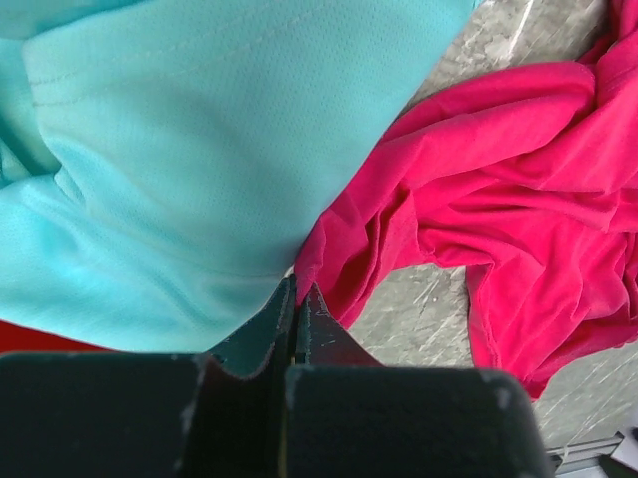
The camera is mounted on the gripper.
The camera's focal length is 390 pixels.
Operator: Find which of the surface at (69,25) and the surface at (380,244) lies farther from the camera.
Robot: The surface at (380,244)
Operator: For my depth test, please say which of the surface at (631,282) and the surface at (597,204) is the farther object.
Robot: The surface at (631,282)
Operator: Give the depth of the surface at (93,143) relative to the camera. In meters, please.
Robot: 0.116 m
